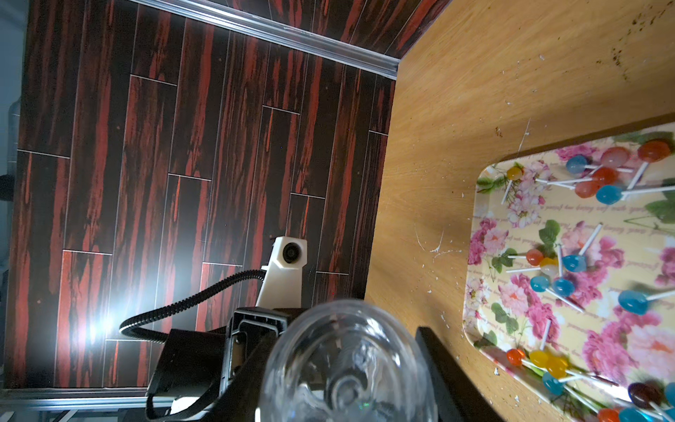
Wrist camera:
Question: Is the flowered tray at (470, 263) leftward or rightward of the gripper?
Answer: right

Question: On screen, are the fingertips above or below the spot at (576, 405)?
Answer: above

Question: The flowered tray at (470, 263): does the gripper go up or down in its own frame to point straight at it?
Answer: down

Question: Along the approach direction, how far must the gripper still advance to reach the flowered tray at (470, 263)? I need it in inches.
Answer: 7.4

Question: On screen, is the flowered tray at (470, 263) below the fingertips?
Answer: no

